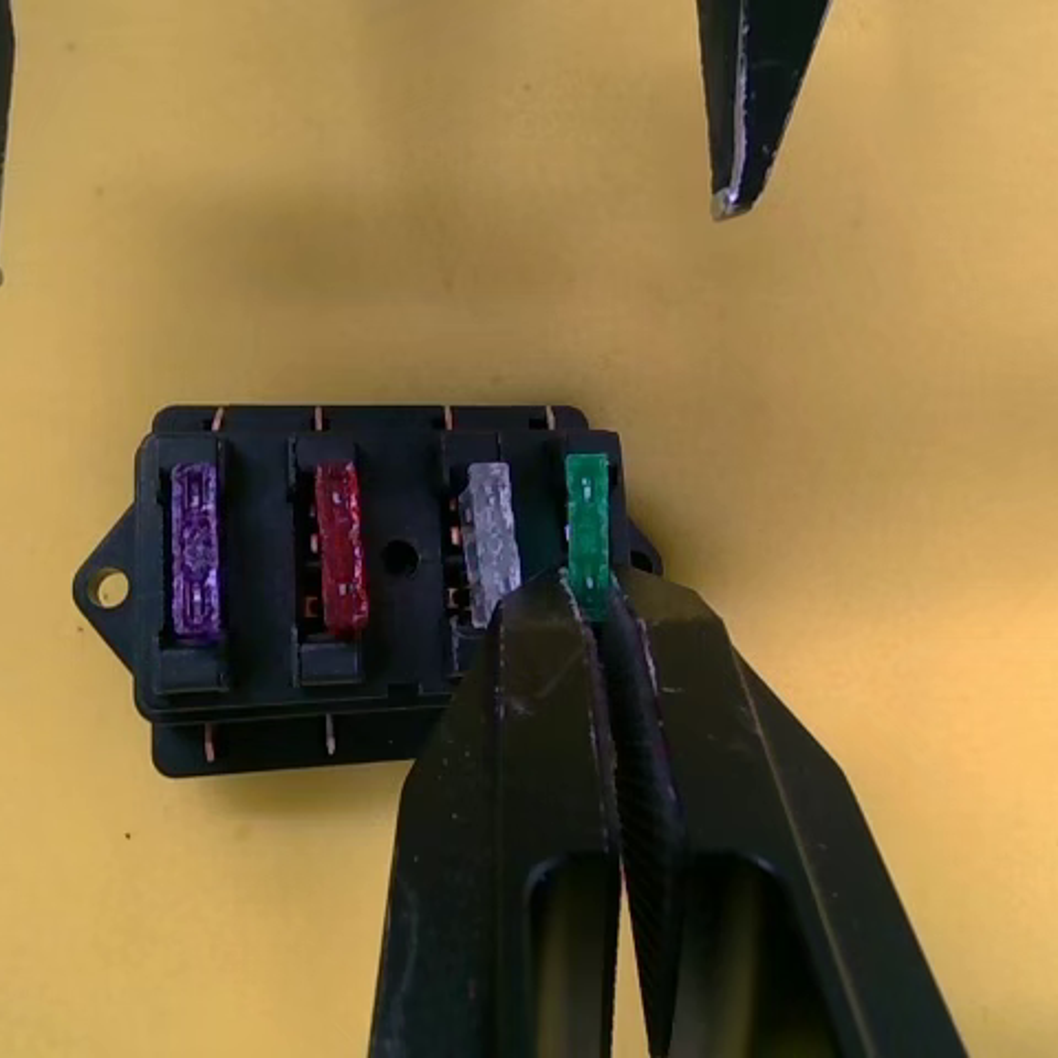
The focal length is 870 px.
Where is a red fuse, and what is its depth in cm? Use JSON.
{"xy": [342, 516], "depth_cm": 11.3}
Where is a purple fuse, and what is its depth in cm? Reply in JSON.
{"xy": [197, 521], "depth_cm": 10.9}
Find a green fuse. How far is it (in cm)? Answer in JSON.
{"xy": [585, 512], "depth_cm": 9.9}
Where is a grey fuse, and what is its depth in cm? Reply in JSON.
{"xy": [490, 525], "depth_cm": 11.5}
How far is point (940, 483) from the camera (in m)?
0.140
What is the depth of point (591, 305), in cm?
14.0
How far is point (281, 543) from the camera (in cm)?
11.4
